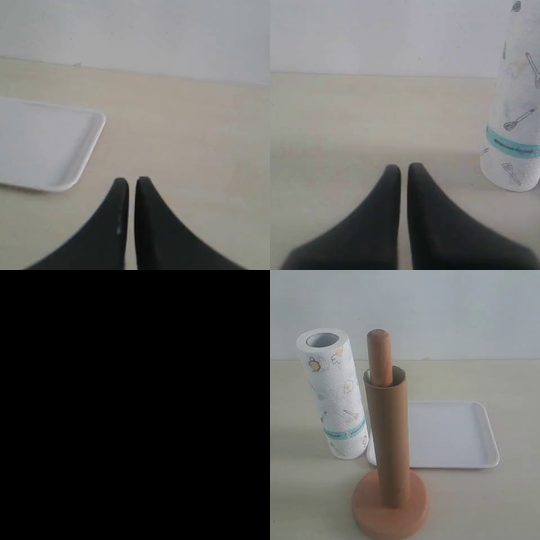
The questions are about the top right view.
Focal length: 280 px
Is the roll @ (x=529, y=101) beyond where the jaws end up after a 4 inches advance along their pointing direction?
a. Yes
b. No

a

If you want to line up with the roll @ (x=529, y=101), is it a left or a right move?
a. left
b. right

b

